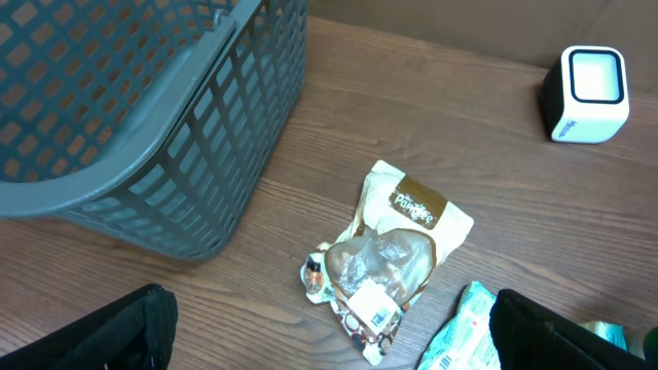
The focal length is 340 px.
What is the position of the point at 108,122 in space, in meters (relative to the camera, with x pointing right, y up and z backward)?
(-0.321, 0.092, -0.479)

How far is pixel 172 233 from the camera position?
0.300m

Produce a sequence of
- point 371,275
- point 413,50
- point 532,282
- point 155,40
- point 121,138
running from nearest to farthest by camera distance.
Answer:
point 371,275 < point 532,282 < point 121,138 < point 155,40 < point 413,50

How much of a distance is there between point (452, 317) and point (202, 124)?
13.80 inches

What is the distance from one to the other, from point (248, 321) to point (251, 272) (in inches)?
2.30

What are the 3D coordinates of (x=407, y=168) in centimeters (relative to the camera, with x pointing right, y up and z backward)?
(11.5, 2.7, -50.0)

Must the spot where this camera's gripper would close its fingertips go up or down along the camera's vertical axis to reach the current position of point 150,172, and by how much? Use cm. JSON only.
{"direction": "up", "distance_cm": 4.4}

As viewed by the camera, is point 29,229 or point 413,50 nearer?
point 29,229

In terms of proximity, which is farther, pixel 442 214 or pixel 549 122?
pixel 549 122

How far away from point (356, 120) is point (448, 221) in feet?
0.712

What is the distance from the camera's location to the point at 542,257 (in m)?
0.433

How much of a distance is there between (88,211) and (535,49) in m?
0.685

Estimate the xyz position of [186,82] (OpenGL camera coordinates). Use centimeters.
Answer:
(-9.7, 7.0, -22.4)

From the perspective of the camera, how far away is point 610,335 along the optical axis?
0.341m

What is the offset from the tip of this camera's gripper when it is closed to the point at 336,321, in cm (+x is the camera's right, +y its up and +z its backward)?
(0.8, -12.8, -30.5)

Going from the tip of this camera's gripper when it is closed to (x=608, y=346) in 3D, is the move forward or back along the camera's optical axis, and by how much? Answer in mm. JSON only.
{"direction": "back", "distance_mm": 33}

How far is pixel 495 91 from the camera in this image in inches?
22.45

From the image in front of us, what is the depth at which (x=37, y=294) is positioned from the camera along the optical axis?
42.0 cm

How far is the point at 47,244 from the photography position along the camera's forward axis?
0.451 metres

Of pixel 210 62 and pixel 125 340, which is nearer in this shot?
pixel 125 340

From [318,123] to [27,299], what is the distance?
45.5 centimetres

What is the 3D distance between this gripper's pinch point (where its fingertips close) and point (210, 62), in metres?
0.206

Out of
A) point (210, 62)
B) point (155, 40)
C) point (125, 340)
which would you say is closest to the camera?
point (125, 340)

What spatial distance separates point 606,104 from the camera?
46.9 cm

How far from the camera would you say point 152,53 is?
53.5 cm

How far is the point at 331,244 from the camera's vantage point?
444 millimetres

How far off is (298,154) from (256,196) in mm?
92
